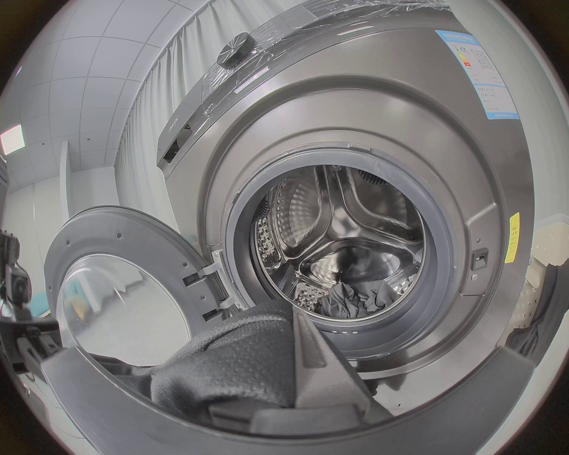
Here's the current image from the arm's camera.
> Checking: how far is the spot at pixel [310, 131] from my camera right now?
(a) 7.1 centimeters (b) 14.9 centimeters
(b) 14.9 centimeters
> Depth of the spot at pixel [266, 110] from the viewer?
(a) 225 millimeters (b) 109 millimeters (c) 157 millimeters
(c) 157 millimeters
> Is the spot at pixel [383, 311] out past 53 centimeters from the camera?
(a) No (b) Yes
(a) No
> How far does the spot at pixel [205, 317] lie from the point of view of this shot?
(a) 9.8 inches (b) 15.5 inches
(a) 9.8 inches
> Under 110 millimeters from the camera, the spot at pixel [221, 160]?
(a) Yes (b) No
(b) No
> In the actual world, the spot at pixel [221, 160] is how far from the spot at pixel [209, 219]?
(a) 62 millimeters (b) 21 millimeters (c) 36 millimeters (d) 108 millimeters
(d) 108 millimeters
